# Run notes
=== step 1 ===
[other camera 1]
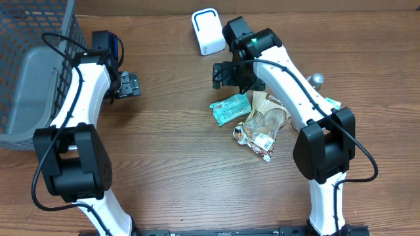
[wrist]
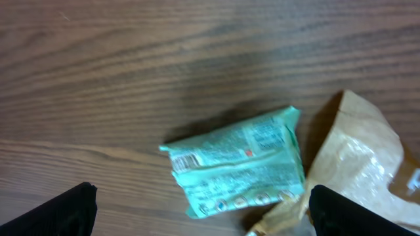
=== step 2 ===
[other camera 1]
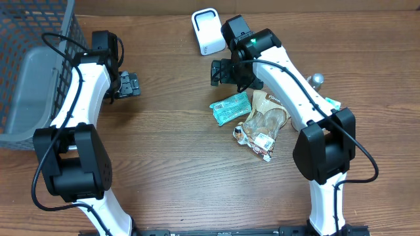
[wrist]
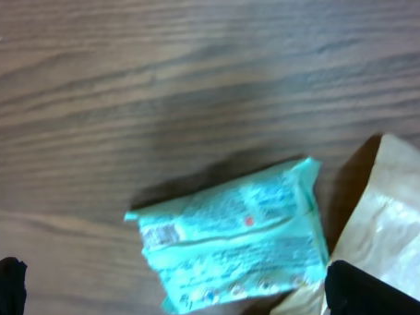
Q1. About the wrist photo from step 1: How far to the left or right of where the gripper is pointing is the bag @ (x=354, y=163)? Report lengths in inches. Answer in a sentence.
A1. Compared with the fingertips, the bag @ (x=354, y=163) sits off to the side by 3.8 inches right.

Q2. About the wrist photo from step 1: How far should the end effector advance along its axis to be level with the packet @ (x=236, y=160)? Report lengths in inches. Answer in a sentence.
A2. The forward offset of the packet @ (x=236, y=160) from the gripper's fingertips along the gripper's axis is 3.0 inches.

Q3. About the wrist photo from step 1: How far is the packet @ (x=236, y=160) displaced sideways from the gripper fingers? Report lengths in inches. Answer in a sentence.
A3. The lateral move that lines the hand up with the packet @ (x=236, y=160) is 0.9 inches right.

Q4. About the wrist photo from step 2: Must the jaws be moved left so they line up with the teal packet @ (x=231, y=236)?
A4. no

